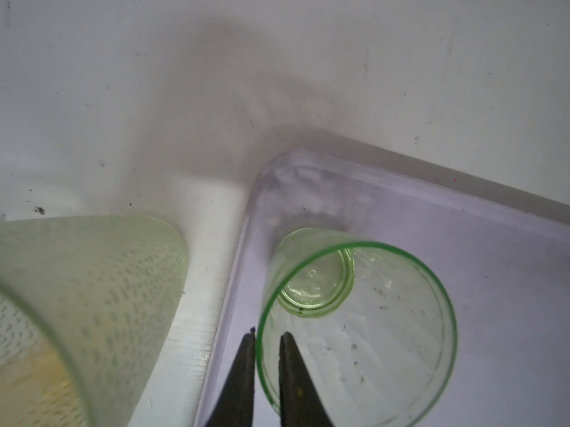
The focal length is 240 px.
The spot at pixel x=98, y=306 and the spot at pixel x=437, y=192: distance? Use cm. I get 17.4 centimetres.
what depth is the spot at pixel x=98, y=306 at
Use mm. That's 58 millimetres.
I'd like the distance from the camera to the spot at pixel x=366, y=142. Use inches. I'd say 6.3 inches.
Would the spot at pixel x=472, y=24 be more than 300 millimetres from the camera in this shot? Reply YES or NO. NO
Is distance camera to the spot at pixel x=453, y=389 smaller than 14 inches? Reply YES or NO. YES
